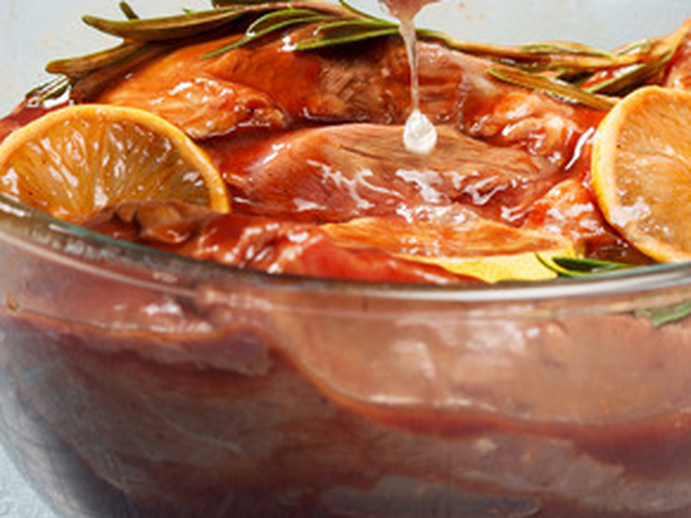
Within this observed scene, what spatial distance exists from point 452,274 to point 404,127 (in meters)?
0.42

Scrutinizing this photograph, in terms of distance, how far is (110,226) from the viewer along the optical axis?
60.0 inches

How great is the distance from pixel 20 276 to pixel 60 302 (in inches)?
1.8

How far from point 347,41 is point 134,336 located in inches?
27.4

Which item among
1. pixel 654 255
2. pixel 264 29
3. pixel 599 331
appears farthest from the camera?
pixel 264 29

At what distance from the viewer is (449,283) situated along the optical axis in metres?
1.36

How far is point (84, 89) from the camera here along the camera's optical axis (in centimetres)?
199

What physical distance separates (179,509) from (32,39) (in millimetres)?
801

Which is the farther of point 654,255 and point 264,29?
point 264,29

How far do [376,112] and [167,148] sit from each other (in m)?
0.34

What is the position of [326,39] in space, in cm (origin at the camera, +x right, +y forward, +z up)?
(-2, 195, 25)

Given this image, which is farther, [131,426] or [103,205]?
[103,205]

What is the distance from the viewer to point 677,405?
1432mm

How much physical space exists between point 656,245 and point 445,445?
1.22 feet

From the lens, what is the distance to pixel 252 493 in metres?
1.44

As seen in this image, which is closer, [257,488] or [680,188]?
[257,488]

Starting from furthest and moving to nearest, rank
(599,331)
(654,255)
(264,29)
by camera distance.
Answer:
(264,29), (654,255), (599,331)

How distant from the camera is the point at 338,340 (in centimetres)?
134

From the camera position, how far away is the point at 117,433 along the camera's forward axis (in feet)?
4.78

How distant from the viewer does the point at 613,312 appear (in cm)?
133

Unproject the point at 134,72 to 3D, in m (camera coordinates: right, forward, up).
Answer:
(-0.25, 1.99, 0.22)

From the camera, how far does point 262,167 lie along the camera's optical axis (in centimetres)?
177

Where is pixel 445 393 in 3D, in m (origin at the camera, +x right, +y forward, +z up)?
(0.08, 1.36, -0.11)
